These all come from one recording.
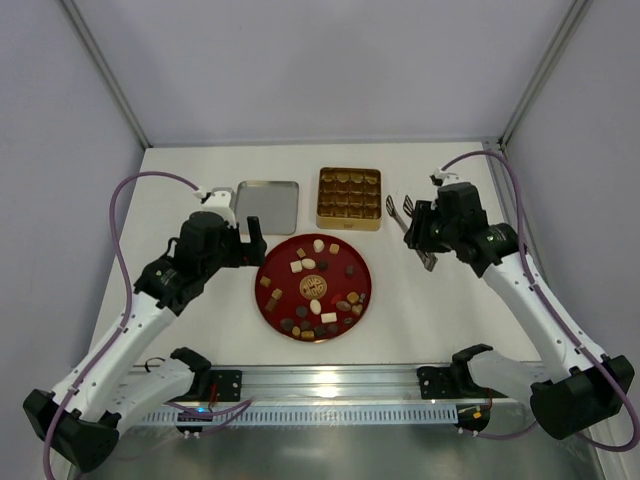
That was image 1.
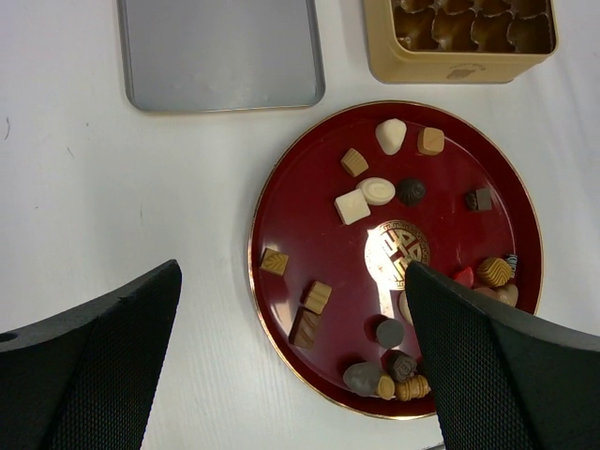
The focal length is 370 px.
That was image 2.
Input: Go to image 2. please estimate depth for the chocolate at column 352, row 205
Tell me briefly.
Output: 34.5 centimeters, roughly.
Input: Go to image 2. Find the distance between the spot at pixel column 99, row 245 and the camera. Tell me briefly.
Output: Roughly 31.9 centimeters from the viewpoint.
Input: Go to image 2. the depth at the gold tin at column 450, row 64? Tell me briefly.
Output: Maybe 35.5 centimeters.
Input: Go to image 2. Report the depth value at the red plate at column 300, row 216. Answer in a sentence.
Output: I'd say 35.2 centimeters.
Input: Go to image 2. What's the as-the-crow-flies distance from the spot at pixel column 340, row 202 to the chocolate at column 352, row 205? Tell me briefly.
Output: roughly 1.2 centimeters
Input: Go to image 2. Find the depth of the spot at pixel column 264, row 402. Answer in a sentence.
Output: I'd say 33.5 centimeters.
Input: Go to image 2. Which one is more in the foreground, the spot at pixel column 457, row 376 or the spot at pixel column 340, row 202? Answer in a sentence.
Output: The spot at pixel column 457, row 376 sits closer.
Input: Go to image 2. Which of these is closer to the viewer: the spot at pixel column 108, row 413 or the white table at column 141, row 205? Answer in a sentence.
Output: The closer one is the spot at pixel column 108, row 413.
